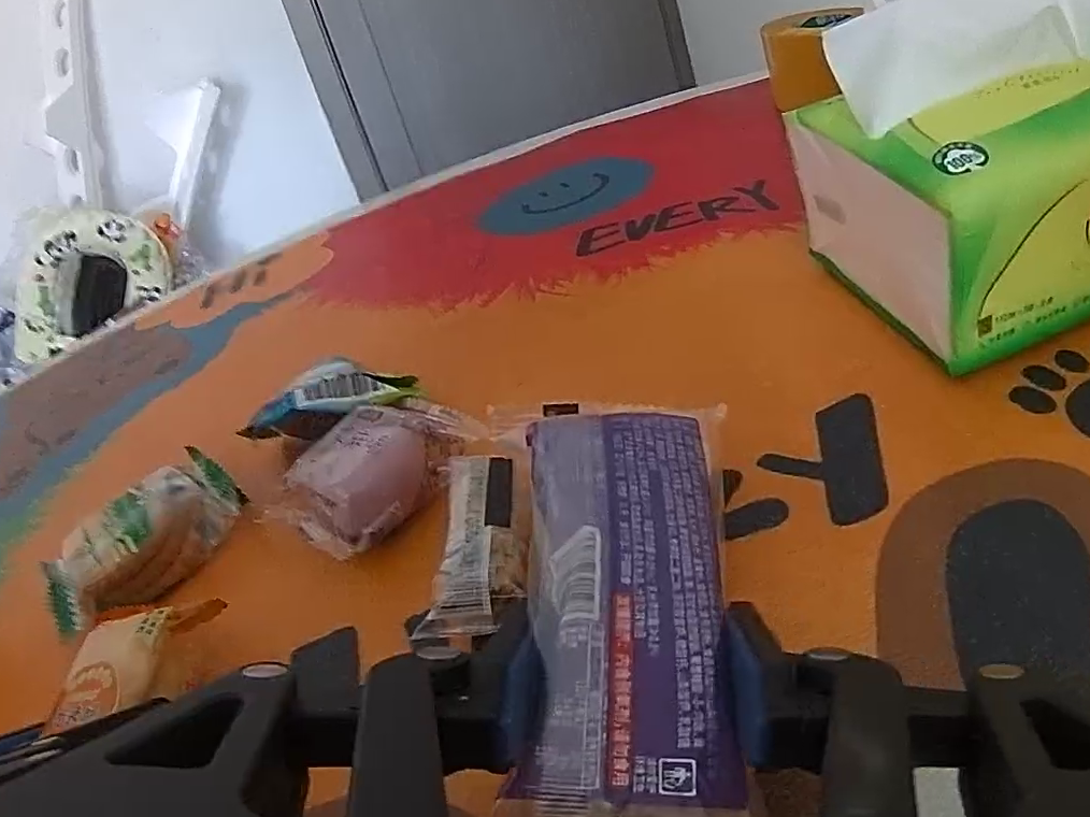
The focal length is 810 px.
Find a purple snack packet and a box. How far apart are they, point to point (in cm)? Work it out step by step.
Purple snack packet: pixel (624, 512), depth ≈ 15.0 cm
Box: pixel (1024, 205), depth ≈ 18.6 cm
Gap in the image plane ≈ 12.7 cm
Depth gap = 18.6 - 15.0 = 3.6 cm
Distance = sqrt(gap in the image plane^2 + depth gap^2) = sqrt(12.7^2 + 3.6^2) = 13.2 cm
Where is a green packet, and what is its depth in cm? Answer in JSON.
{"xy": [331, 385], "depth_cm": 25.5}
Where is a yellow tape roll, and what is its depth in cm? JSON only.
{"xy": [798, 65], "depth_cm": 41.5}
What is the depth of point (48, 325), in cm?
136.8
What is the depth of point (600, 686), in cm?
12.1
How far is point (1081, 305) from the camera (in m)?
0.21
